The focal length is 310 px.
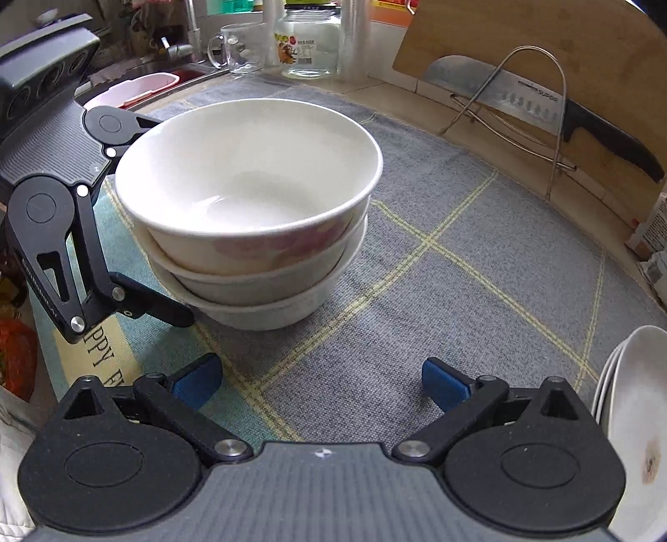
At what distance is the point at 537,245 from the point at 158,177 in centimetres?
27.7

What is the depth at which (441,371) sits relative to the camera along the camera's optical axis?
0.115 metres

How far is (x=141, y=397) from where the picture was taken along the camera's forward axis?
75 millimetres

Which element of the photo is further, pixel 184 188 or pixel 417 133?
pixel 417 133

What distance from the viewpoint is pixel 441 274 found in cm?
19.4

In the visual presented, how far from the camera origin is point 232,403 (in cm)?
14.4

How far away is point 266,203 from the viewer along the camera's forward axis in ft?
0.543

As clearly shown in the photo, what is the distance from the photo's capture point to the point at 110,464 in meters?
0.042

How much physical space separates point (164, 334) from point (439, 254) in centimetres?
18.4

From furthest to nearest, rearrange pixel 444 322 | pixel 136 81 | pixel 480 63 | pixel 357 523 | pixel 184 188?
pixel 136 81
pixel 480 63
pixel 444 322
pixel 184 188
pixel 357 523

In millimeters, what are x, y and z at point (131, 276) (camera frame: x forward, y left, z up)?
(185, 131, 6)

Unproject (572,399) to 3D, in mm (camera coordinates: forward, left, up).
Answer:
(62, -71, -32)

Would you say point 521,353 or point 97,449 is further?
point 521,353

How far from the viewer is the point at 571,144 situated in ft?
0.708

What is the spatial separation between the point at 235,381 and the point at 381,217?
151mm

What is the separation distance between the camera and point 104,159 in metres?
0.142

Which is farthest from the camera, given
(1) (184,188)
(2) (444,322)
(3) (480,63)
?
(3) (480,63)

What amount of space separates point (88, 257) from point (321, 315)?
5.10 inches

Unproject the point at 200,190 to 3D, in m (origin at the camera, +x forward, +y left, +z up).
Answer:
(0.152, 0.065, 0.051)

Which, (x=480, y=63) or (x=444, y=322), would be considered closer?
(x=444, y=322)

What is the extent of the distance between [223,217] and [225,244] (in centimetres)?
7.8

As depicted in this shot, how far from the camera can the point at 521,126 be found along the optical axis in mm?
250
